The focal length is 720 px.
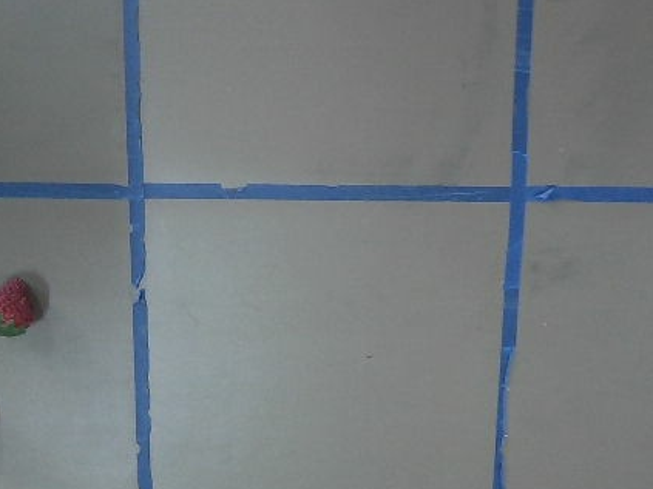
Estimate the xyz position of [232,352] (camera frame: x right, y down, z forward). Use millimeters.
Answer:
(-62, 72, 477)

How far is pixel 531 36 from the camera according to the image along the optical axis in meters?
0.442

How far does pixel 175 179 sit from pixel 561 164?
0.807 feet

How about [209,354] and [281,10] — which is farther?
[209,354]

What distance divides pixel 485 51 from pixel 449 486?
28.8 centimetres

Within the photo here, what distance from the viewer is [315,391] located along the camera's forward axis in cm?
47.8

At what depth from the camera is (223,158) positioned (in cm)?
46.1

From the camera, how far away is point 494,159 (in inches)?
17.83

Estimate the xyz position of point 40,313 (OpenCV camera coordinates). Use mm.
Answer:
(-187, 46, 480)

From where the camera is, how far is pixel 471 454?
0.478 meters

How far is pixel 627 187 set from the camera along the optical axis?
1.479 feet

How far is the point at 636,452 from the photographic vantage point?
472 millimetres

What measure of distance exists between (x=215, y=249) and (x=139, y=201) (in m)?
0.057

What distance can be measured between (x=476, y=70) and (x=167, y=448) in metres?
0.321

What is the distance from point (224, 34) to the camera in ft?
1.481

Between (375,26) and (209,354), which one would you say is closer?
(375,26)

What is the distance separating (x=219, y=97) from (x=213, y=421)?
0.213 metres

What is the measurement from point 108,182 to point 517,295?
27.4 cm

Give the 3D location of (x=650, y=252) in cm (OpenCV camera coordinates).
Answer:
(21.0, 0.5, 45.5)

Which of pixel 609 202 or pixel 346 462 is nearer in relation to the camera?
pixel 609 202

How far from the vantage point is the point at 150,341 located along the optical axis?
0.478m
